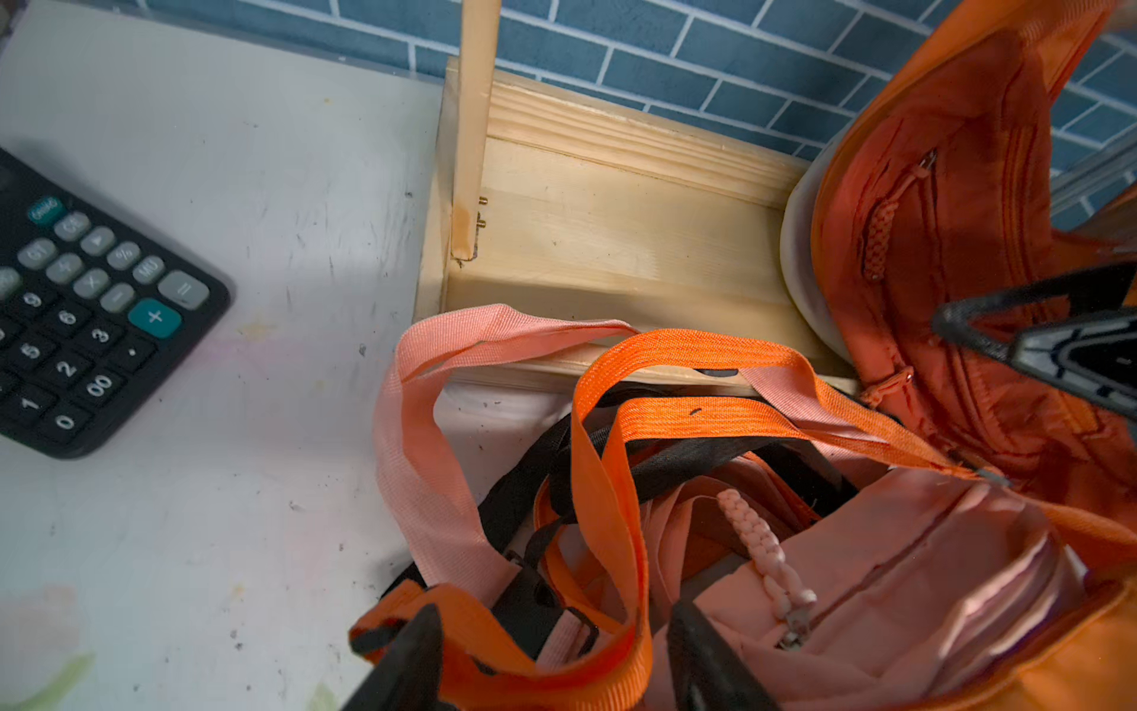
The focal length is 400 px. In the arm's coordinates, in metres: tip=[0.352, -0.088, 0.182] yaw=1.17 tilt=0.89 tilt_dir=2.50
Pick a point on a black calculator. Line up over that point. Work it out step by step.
Black calculator: at (108, 307)
Going straight down, the gripper lands at: (477, 576)
Gap right in the picture: about -0.214 m
Gap up in the picture: about 0.131 m
Picture right, in the arm's axes = (cos(yaw), sin(yaw)) = (cos(1.17), sin(1.17)) = (0.390, 0.921)
Picture up, in the arm's axes = (-sin(yaw), cos(yaw)) = (-0.921, 0.390)
Move = gap right * picture right + gap up * picture up = -0.214 * (0.390, 0.921) + 0.131 * (-0.921, 0.390) = (-0.204, -0.146) m
Target = tip + move = (0.352, -0.088) + (-0.204, -0.146) = (0.148, -0.234) m
Distance to move = sqrt((-0.204)^2 + (-0.146)^2) = 0.251 m
Lined up before moving (within 0.02 m)? 0.251 >= 0.02, so no
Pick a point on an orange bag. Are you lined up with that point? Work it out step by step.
Orange bag: at (933, 230)
Going straight down, the gripper lands at: (477, 576)
Gap right in the picture: about 0.300 m
Gap up in the picture: about 0.216 m
Picture right, in the arm's axes = (cos(yaw), sin(yaw)) = (cos(1.17), sin(1.17)) = (0.390, 0.921)
Picture up, in the arm's axes = (-sin(yaw), cos(yaw)) = (-0.921, 0.390)
Move = gap right * picture right + gap up * picture up = 0.300 * (0.390, 0.921) + 0.216 * (-0.921, 0.390) = (-0.082, 0.361) m
Target = tip + move = (0.352, -0.088) + (-0.082, 0.361) = (0.270, 0.273) m
Distance to move = sqrt((-0.082)^2 + 0.361^2) = 0.370 m
Lined up (within 0.02 m)? 0.370 >= 0.02, so no
